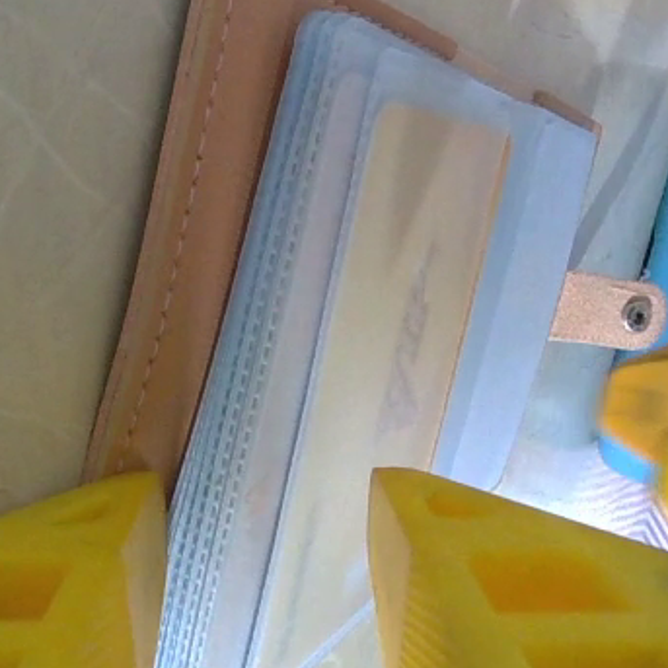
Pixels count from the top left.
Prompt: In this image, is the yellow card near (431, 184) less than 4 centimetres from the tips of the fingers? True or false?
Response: false

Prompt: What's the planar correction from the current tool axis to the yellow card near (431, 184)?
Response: right: 2.7 centimetres and up: 2.5 centimetres

